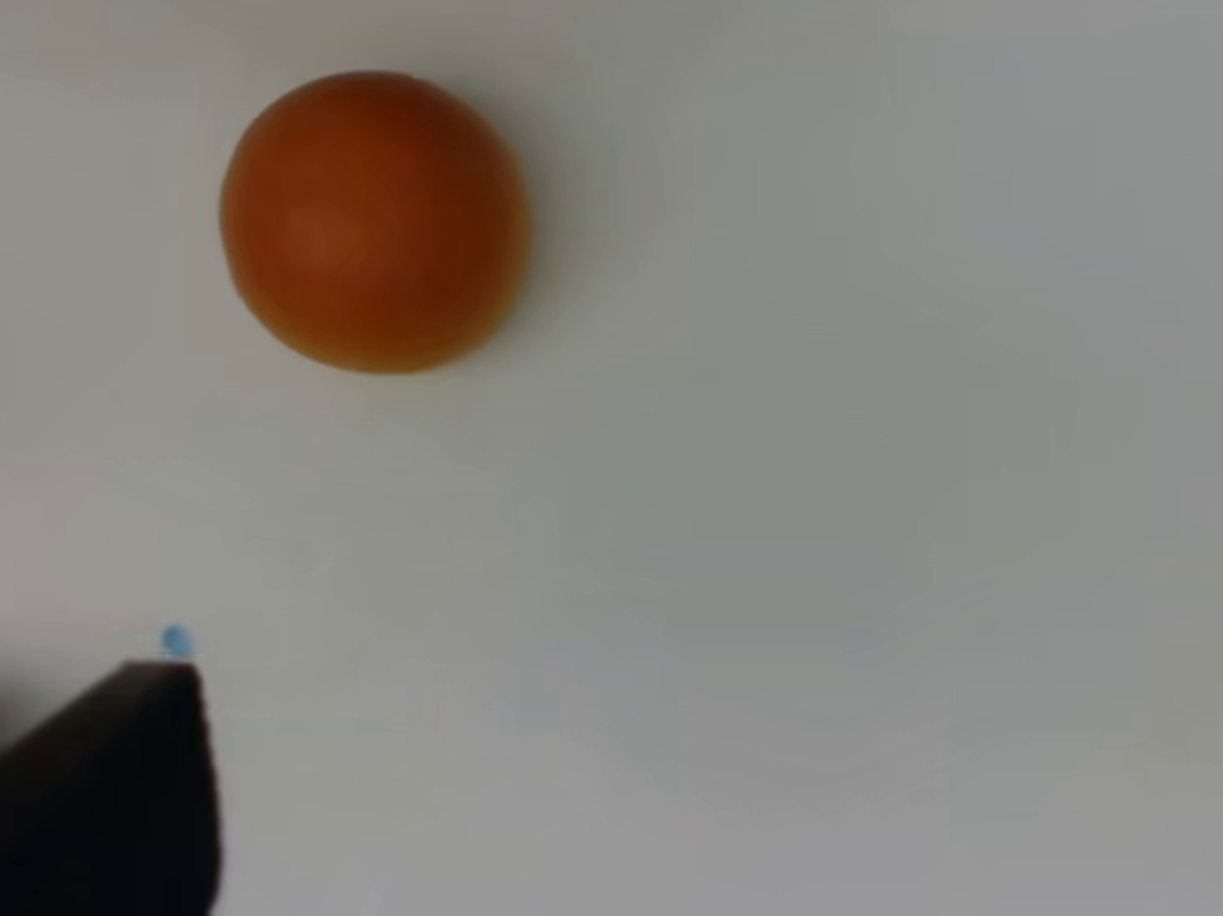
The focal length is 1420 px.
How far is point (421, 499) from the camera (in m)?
0.337
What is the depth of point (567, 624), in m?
0.332
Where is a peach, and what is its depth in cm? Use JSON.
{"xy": [374, 220], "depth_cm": 29.3}
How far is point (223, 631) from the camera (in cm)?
33.2
